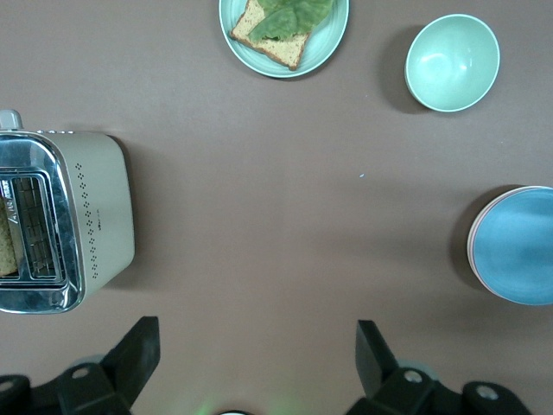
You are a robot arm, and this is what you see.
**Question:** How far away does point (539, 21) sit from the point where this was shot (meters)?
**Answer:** 0.517m

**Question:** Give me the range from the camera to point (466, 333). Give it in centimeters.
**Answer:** 63.4cm

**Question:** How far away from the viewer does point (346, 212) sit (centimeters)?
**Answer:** 59.4cm

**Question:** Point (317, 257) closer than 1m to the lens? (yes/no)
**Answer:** yes

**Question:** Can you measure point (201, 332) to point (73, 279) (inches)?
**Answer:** 11.0in

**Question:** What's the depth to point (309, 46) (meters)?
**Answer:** 0.533m

